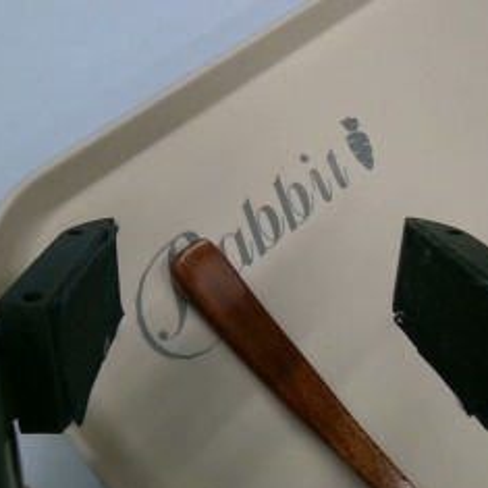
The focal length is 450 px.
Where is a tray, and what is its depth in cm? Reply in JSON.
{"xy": [46, 198], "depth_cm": 12.9}
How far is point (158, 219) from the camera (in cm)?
13.8
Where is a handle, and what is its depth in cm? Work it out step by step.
Position in the image: (277, 360)
Endpoints: (275, 395), (310, 366)
Size in pixels = √((310 - 275)² + (395 - 366)²) = 45 px
True size ≈ 1.3 cm
Depth = focal length · true size / size in pixels = 450 · 1.3 / 45 = 13.0 cm
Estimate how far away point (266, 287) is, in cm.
13.7
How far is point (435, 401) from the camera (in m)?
0.135
